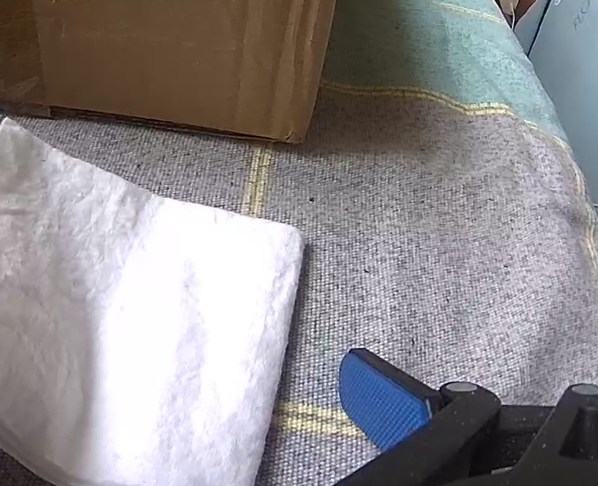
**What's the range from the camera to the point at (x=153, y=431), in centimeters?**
13.0 centimeters

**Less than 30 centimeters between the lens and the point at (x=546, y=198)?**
yes

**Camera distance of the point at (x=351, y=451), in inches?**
5.7 inches

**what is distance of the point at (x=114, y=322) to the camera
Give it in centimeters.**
13.6 centimeters

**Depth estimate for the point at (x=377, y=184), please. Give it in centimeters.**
21.1 centimeters

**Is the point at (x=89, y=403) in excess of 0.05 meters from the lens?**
yes

